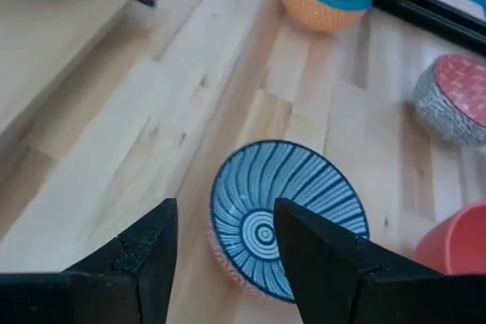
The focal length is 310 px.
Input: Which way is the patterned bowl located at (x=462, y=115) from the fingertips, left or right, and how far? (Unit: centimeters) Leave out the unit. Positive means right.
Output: +27.5
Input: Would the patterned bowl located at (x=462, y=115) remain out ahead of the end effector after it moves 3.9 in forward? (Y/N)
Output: Y.
